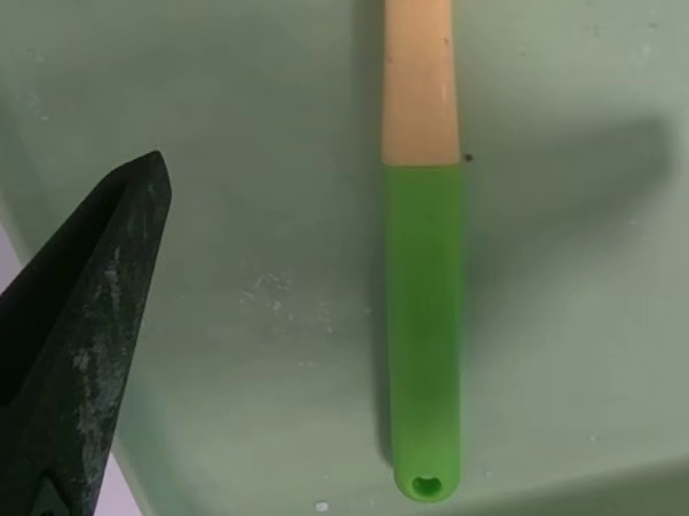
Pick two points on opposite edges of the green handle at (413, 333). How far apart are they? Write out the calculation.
Real size ≈ 1.4 cm
Edge pixels: (388, 333), (459, 333)
Size in the image = 459 - 388 = 71 px
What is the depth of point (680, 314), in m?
0.151
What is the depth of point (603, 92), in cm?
13.9
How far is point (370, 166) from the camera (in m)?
0.145
